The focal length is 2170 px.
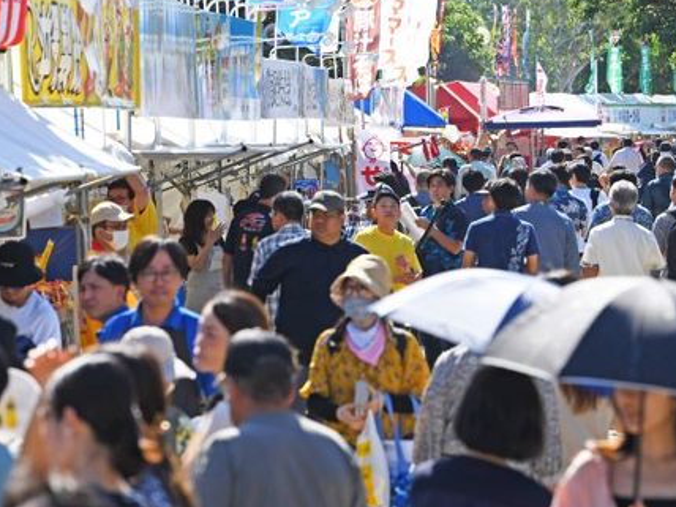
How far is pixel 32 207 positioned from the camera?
14.3 m

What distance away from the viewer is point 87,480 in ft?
15.3

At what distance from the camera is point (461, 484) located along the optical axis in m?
5.62

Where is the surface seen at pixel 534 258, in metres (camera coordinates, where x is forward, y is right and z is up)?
(14.27, 1.30, -0.03)

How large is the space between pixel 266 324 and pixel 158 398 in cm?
189

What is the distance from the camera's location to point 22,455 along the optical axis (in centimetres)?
487

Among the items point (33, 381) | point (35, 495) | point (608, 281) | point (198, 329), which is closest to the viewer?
point (35, 495)

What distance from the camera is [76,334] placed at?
1196 centimetres

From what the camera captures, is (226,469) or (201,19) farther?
(201,19)

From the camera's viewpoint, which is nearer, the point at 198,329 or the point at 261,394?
the point at 261,394

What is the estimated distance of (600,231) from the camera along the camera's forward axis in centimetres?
1482

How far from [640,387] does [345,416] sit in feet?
10.5

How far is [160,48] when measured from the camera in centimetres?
1820

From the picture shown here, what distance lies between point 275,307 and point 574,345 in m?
6.18

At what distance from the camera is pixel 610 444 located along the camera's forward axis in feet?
16.8

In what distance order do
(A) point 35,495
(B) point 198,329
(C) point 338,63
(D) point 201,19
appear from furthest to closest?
(C) point 338,63
(D) point 201,19
(B) point 198,329
(A) point 35,495

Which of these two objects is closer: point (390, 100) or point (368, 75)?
point (368, 75)

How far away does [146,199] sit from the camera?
50.1 feet

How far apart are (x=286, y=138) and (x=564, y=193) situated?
7.07m

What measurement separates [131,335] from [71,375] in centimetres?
255

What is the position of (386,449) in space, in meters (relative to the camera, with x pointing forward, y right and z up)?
(8.03, 0.18, -0.72)

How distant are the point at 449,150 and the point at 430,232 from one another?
89.8 feet

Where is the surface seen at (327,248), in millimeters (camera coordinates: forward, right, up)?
(11100, -52, 24)
